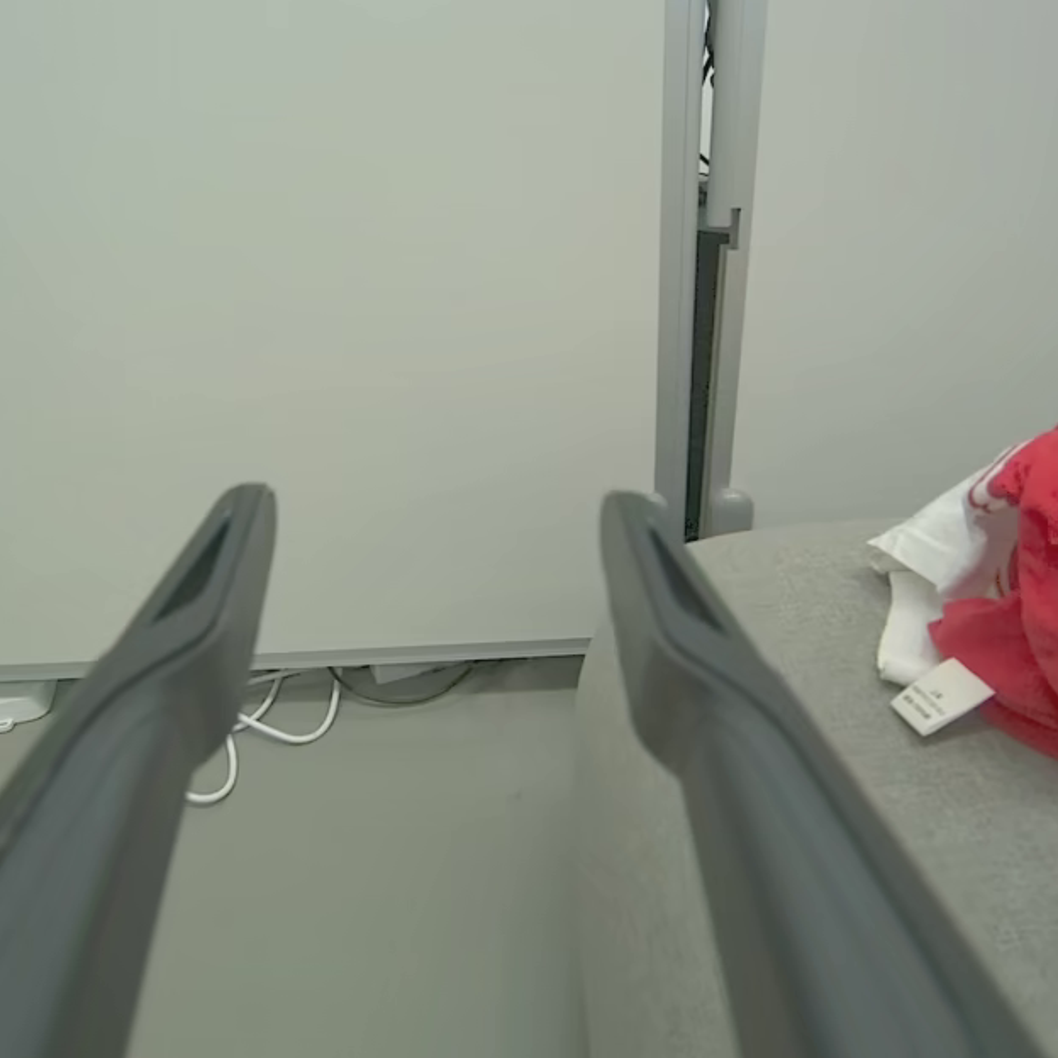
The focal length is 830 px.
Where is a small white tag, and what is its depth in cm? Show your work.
Position in the image: (952, 690)
Edge pixels: (906, 721), (974, 674)
Apparent size = √((974 − 906)² + (721 − 674)²) = 83 px
Real size ≈ 3.2 cm
Depth = focal length × real size ÷ apparent size = 830 × 3.2 ÷ 83 = 32.0 cm
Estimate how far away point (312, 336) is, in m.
0.743
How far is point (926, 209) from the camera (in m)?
0.677
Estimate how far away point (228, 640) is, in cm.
8.4
